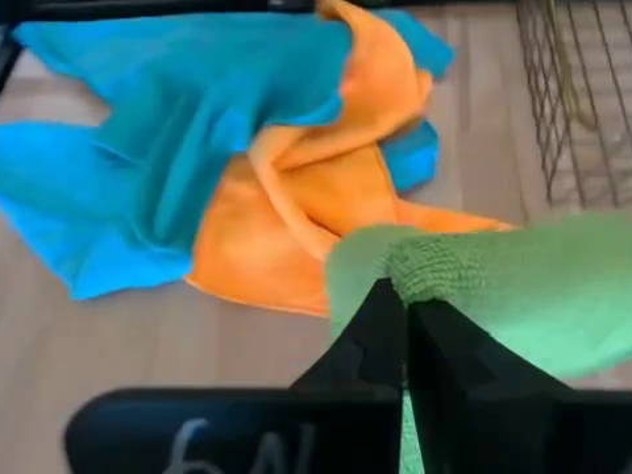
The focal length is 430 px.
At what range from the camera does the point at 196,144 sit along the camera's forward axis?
347 millimetres

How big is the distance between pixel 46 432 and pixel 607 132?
506 mm

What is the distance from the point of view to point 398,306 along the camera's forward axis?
0.293ft

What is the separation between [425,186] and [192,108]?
21.1cm

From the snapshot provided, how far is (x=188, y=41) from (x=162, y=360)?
30.9cm

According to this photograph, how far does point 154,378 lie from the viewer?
0.322 m

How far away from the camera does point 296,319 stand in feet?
1.063

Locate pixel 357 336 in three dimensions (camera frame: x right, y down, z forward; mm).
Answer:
(7, 18, 75)

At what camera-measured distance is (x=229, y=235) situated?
0.337 metres

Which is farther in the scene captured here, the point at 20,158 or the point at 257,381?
the point at 20,158

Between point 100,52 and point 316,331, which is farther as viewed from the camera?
point 100,52

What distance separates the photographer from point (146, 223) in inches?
13.16

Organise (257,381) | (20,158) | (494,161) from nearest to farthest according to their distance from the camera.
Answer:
(257,381) < (494,161) < (20,158)

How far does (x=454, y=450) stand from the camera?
57 millimetres

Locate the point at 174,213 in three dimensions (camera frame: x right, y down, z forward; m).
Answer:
(-0.108, -0.018, 0.335)

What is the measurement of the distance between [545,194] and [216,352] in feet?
0.951

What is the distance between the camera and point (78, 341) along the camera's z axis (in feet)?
1.128
